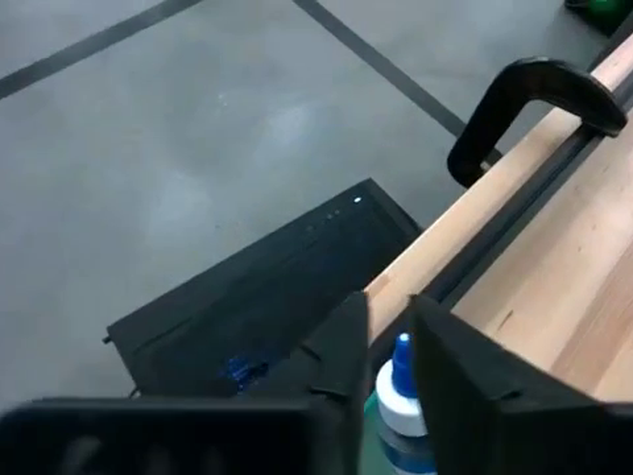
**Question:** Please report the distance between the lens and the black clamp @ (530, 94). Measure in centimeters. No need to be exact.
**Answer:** 31 cm

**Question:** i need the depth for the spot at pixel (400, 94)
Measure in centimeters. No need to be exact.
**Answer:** 140 cm

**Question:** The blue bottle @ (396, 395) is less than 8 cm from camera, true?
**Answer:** no

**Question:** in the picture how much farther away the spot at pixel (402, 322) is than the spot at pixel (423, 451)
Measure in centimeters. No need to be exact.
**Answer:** 8 cm

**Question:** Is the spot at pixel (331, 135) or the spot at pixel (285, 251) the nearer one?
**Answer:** the spot at pixel (285, 251)

